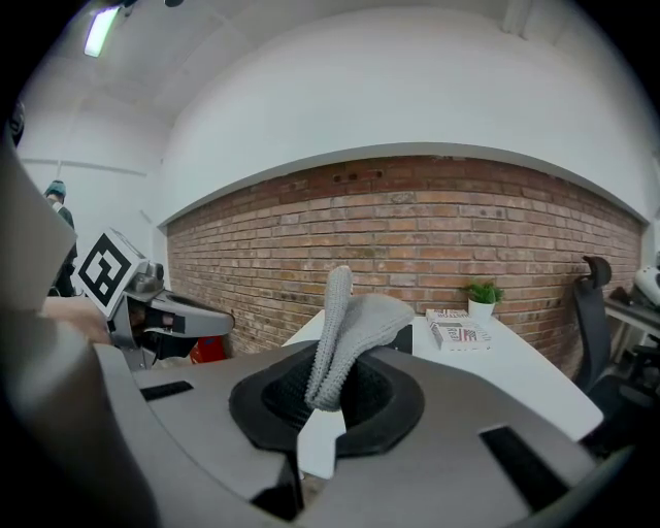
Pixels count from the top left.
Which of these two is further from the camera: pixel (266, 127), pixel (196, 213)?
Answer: pixel (196, 213)
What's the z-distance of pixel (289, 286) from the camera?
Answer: roughly 81.8 centimeters
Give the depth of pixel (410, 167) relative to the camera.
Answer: roughly 57.1 centimeters
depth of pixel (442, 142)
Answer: roughly 40.3 centimeters
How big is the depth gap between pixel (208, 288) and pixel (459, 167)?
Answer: roughly 61.6 centimeters
